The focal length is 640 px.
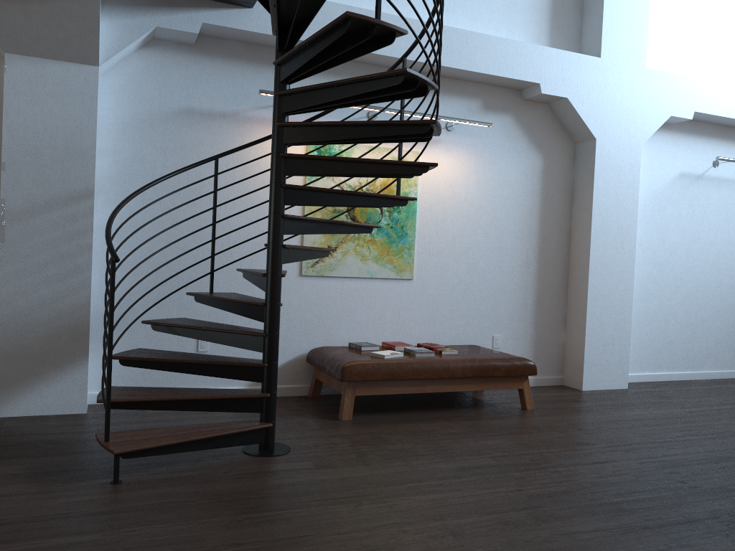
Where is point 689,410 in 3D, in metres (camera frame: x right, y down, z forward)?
(2.90, 1.22, 5.74)

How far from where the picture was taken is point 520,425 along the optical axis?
4917mm

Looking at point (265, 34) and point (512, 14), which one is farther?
point (512, 14)

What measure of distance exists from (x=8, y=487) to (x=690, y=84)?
7126 millimetres

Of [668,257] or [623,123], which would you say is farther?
[668,257]

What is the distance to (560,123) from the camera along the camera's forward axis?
6.58 meters

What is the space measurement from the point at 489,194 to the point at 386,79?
3077 millimetres

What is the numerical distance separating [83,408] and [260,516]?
7.63ft

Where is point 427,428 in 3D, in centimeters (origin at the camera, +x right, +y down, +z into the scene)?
(44, 113, 470)

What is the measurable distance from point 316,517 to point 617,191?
4916mm

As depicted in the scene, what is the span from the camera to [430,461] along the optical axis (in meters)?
3.93

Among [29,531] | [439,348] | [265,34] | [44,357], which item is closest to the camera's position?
[29,531]

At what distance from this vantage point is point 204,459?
3771 mm

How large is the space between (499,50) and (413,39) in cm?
89

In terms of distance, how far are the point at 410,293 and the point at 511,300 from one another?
44.6 inches

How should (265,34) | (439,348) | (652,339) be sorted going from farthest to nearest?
(652,339) > (439,348) > (265,34)

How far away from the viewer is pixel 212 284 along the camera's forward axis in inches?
188

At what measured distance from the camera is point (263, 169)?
17.8 ft

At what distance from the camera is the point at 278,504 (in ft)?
10.3

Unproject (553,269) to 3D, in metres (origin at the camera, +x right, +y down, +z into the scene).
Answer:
(1.93, -0.06, 6.62)

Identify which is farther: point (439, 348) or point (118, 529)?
point (439, 348)

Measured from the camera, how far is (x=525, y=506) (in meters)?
3.26

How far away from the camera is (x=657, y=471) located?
395 centimetres
